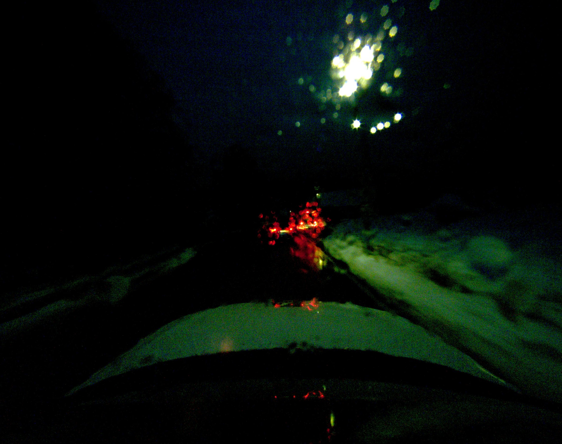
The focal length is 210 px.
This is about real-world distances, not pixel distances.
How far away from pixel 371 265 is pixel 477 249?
3.62 m

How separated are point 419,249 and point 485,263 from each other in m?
2.17

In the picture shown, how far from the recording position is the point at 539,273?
4.29 m

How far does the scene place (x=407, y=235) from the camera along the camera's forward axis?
11092 mm

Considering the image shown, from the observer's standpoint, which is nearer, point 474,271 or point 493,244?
point 474,271

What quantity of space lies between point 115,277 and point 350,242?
30.6 feet

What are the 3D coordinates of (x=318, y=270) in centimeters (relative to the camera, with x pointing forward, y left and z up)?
(654, -105, -153)

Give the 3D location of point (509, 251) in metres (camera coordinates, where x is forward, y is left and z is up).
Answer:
(6.04, -6.45, -0.87)

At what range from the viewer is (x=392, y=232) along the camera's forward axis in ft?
41.5

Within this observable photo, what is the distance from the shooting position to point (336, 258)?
799cm

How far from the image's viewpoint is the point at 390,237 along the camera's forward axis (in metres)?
11.2

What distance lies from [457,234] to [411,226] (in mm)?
5323

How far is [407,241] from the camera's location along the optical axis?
372 inches

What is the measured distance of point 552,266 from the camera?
4572 mm

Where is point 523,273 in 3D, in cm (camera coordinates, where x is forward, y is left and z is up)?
(441, -500, -108)

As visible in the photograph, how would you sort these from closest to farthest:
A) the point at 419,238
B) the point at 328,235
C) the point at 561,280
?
the point at 561,280, the point at 419,238, the point at 328,235

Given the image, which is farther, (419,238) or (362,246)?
(419,238)

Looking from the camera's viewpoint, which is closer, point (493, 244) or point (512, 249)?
point (512, 249)

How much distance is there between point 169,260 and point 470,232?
558 inches

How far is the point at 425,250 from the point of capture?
7.08 m

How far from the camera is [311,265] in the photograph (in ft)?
23.9

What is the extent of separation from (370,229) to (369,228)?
103 centimetres

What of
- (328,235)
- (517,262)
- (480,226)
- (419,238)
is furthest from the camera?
(328,235)
